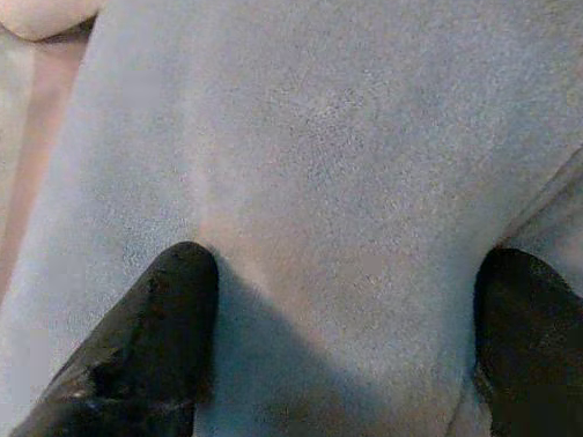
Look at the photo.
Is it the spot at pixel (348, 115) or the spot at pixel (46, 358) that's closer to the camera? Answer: the spot at pixel (348, 115)
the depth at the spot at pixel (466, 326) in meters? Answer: ~0.083 m
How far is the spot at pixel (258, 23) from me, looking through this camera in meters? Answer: ~0.091 m
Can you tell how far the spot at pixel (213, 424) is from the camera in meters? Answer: ~0.091 m
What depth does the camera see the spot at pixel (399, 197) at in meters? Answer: ~0.078 m
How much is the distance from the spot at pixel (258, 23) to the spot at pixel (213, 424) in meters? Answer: ~0.077 m
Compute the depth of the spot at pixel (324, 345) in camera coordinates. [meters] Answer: ~0.085 m
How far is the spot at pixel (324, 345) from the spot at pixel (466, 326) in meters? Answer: ~0.026 m
